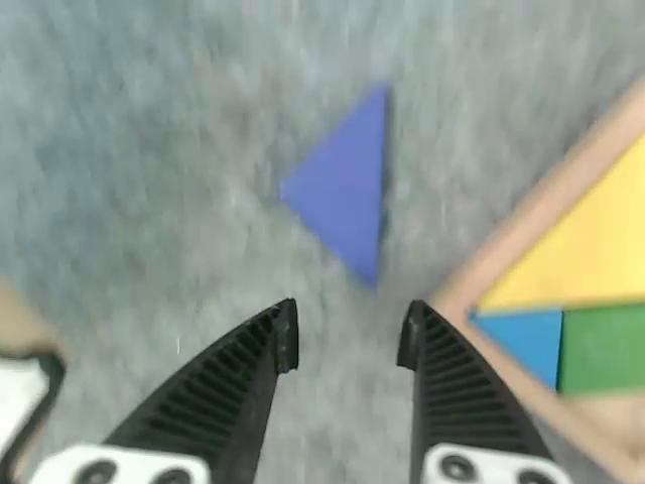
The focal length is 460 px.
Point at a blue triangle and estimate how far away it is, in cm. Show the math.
Pixel: (344, 197)
Endpoints: (282, 178), (387, 185)
Apparent size = sqrt((387 - 282)^2 + (185 - 178)^2) = 105 px
Physical size: about 4.0 cm
Distance from the camera = focal length * physical size / apparent size = 460 * 4.0 / 105 = 17.5 cm
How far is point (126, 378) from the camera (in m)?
0.187
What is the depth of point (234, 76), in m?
0.161
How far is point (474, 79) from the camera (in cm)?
16.3
